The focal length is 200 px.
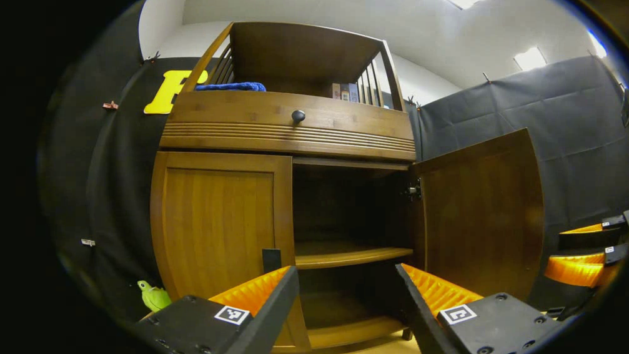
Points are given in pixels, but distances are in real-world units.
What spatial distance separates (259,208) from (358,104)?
1.109 ft

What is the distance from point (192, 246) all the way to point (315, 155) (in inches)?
12.07

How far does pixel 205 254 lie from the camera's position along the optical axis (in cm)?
29.8

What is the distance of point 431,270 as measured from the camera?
0.328 m

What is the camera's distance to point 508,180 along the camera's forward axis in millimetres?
193

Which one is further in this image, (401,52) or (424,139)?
(401,52)

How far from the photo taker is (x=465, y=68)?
1.765 meters

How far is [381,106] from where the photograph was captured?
62.0 centimetres

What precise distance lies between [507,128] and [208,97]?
1.309 m

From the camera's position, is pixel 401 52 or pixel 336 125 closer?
pixel 336 125

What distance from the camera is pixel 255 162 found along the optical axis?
34.4cm

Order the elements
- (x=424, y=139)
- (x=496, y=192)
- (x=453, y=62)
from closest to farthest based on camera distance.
(x=496, y=192) < (x=424, y=139) < (x=453, y=62)

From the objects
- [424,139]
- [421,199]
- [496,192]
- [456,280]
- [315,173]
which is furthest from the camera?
[424,139]

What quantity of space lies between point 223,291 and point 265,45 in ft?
2.971

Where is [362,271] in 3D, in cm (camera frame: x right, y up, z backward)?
(18.3, -44.0, -72.0)

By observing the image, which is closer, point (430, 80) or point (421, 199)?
point (421, 199)

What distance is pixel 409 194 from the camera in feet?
1.359

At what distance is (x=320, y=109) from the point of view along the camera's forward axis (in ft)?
1.327

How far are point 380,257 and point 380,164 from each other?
0.226m

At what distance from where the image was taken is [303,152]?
36.9 cm

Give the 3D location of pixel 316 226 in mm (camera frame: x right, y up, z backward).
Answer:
(6, -199, -697)

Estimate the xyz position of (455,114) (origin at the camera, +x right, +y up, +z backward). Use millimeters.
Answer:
(916, 476, -1017)

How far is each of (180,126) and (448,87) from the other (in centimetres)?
296.8
